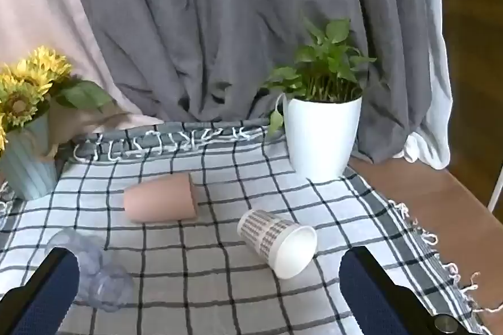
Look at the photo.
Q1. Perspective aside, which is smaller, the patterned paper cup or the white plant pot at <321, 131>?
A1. the patterned paper cup

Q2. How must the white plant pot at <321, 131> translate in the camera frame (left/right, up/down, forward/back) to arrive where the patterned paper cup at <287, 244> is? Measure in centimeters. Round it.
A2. 9 centimetres left; 15 centimetres down; 15 centimetres back

